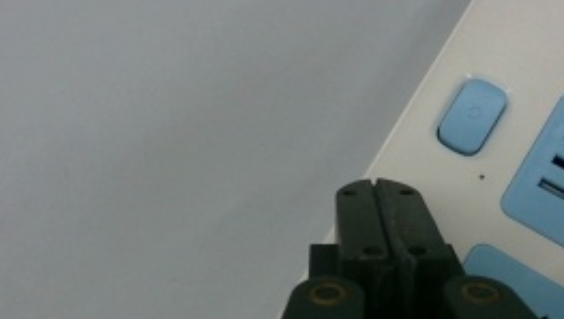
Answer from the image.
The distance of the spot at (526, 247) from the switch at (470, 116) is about 3.4cm.
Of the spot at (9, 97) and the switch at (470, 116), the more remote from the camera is the spot at (9, 97).
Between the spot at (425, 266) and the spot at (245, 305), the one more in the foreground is the spot at (425, 266).
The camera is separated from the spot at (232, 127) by 16.6cm.
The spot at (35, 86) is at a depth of 19.8cm.
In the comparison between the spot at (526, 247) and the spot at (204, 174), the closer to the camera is the spot at (526, 247).
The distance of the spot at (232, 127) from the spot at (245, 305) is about 6.0cm.
